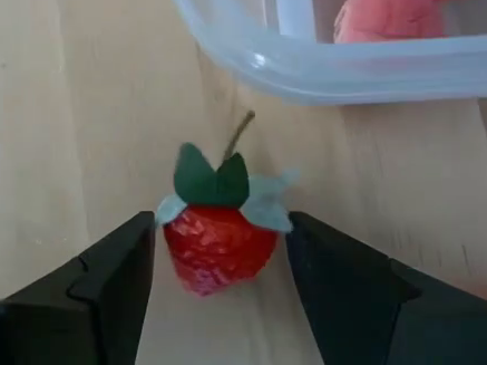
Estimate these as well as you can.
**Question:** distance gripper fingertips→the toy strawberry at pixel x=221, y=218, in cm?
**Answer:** 1.5 cm

